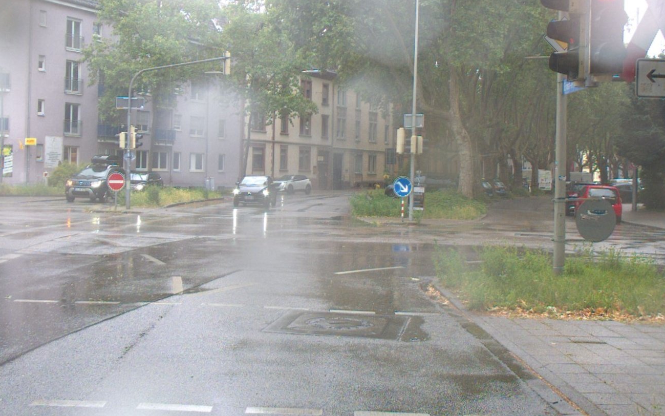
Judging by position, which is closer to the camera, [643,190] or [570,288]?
[570,288]

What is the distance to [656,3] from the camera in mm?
7032

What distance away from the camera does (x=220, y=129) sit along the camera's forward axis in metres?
69.9

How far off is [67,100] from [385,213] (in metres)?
30.7

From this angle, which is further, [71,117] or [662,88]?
[71,117]

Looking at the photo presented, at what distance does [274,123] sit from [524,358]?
7091cm

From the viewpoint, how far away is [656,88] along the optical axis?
7.05 m

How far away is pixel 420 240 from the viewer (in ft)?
90.9

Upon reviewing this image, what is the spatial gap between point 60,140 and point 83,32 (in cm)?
745

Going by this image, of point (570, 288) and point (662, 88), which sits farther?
point (570, 288)

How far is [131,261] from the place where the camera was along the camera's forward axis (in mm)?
29653

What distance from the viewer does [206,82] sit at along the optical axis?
189 feet

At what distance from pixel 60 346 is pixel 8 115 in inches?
1924

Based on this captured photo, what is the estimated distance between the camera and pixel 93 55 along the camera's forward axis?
5671 cm

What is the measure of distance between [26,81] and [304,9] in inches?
932

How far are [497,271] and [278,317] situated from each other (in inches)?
148

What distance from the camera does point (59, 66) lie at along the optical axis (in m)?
54.1

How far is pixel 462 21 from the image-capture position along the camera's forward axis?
114ft

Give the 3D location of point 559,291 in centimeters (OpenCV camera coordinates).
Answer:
(266, 93, 981)

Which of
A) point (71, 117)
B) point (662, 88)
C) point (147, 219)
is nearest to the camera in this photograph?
point (662, 88)

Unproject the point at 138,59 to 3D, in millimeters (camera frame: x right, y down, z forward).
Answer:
(-13638, -9955, 57492)

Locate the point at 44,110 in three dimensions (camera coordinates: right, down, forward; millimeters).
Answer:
(-18842, -6019, 53281)

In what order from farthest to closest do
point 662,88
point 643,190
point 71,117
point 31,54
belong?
point 71,117, point 31,54, point 643,190, point 662,88
